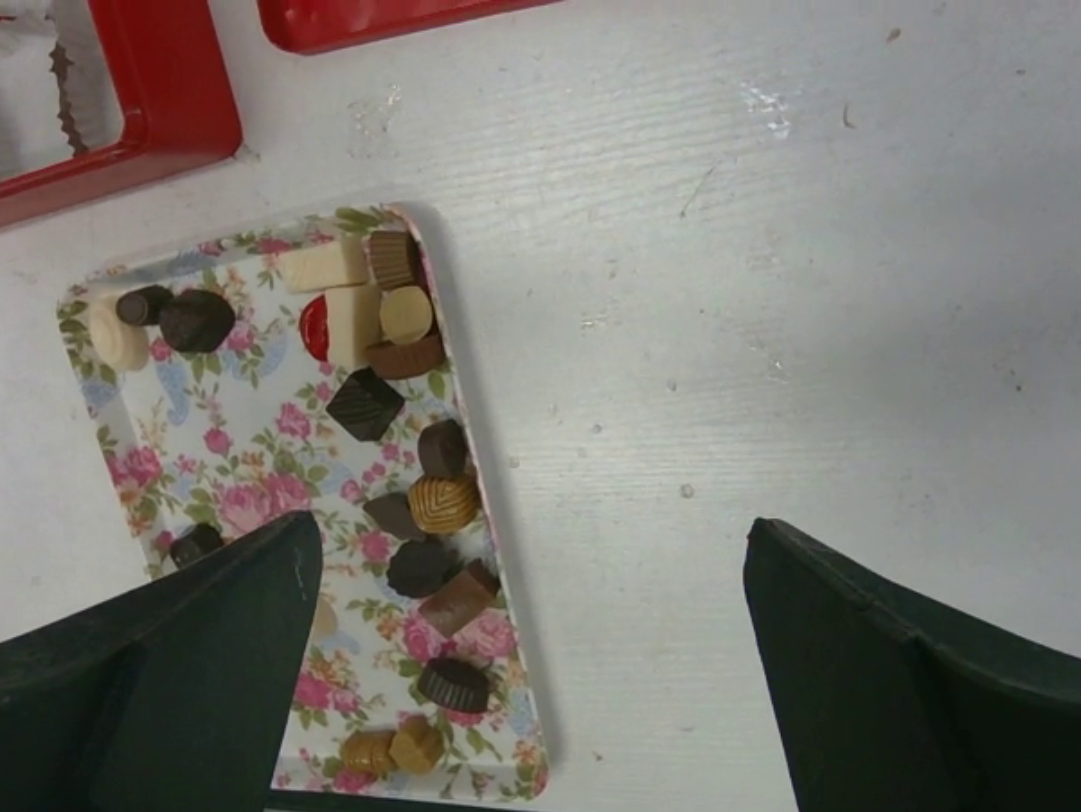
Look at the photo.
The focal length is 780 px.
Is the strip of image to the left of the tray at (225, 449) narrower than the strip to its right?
yes
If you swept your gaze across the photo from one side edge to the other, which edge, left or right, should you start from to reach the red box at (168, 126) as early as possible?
left
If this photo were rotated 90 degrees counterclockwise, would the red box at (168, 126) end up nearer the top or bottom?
bottom
